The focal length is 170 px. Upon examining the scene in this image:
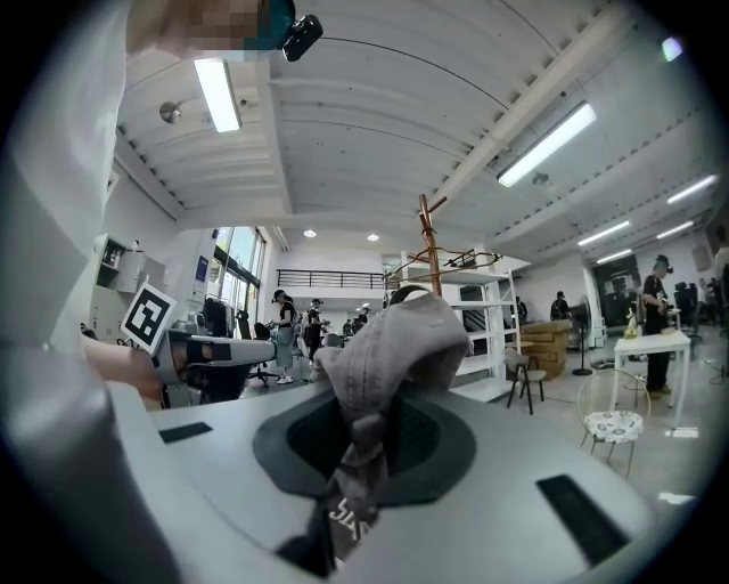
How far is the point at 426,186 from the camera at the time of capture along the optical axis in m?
1.96

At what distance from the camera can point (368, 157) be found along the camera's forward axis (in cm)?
156.4

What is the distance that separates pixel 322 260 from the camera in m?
6.56

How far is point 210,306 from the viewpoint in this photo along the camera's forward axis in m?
2.70

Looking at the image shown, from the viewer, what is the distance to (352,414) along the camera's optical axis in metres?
0.08

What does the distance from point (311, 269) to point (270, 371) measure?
4533 millimetres

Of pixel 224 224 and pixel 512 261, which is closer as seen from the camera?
pixel 224 224

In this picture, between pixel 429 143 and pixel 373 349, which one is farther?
pixel 429 143

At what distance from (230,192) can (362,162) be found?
1.86 meters

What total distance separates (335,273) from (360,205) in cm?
431.0

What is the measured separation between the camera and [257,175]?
1663 mm

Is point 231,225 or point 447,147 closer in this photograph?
point 447,147

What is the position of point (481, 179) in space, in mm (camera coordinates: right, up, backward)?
(1436, 1396, -1695)

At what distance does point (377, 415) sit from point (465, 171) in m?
2.26

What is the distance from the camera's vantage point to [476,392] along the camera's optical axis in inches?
76.65

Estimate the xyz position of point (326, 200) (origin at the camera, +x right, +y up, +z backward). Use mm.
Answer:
(-553, 1259, -2186)

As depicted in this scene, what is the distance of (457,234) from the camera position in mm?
2802
